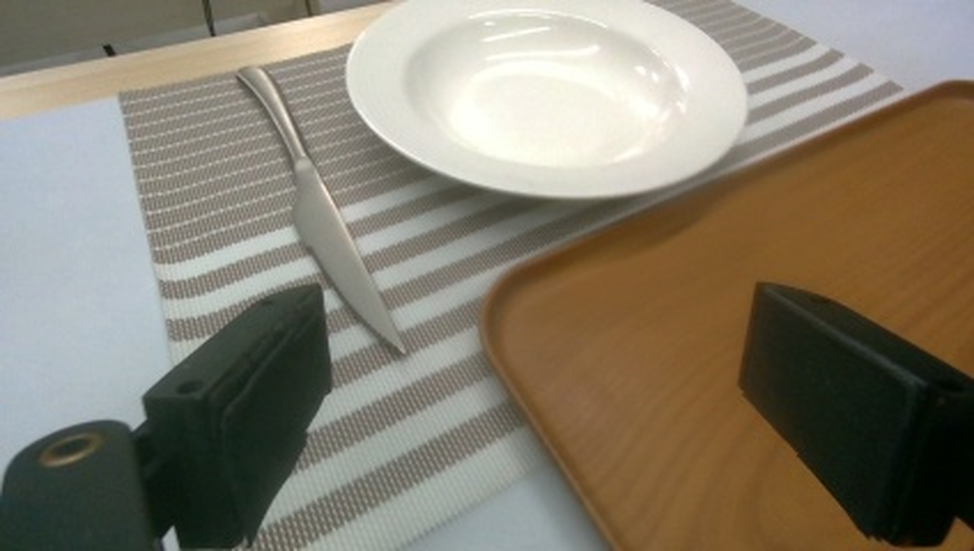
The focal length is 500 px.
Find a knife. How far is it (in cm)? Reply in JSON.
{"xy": [327, 237], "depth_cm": 22.6}
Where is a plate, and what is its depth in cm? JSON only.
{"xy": [552, 97], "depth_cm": 29.7}
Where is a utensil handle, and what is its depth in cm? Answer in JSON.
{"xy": [251, 74], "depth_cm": 29.9}
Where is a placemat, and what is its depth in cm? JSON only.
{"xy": [421, 439], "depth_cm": 17.5}
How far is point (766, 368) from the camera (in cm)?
8.8
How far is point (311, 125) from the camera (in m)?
0.281
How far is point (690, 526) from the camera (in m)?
0.158
